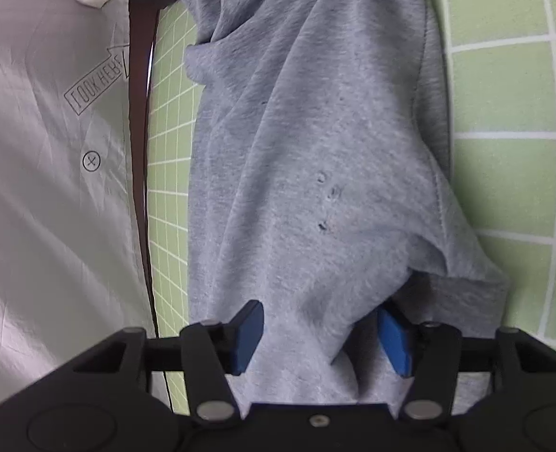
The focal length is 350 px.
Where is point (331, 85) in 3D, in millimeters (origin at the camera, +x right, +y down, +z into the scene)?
(25, -69, 164)

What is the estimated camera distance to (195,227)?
0.293 metres

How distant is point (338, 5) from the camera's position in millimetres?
145

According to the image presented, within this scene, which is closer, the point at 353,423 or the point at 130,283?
the point at 353,423

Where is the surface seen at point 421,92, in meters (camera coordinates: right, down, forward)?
(0.057, -0.055, 0.129)

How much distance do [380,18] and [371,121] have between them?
0.046 metres

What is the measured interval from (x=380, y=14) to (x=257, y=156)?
10.3 cm

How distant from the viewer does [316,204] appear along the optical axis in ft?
0.583

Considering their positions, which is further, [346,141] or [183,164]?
[183,164]

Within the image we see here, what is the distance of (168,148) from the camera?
0.415m

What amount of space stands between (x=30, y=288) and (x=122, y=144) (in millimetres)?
250

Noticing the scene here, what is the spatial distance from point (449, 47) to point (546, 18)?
0.044 m

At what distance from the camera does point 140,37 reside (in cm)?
46.0

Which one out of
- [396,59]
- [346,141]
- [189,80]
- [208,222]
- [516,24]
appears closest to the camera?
[516,24]

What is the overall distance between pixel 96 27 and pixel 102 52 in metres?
0.044

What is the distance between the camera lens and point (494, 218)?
0.112m

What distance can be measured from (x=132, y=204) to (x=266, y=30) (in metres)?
0.389

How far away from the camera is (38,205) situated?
1.379 ft

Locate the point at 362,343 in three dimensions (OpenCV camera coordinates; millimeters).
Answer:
(36, 52, 149)

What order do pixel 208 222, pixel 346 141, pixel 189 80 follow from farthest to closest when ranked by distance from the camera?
1. pixel 189 80
2. pixel 208 222
3. pixel 346 141

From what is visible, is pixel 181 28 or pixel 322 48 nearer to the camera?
pixel 322 48

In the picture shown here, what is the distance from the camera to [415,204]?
124mm

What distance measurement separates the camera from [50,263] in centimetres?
43.6
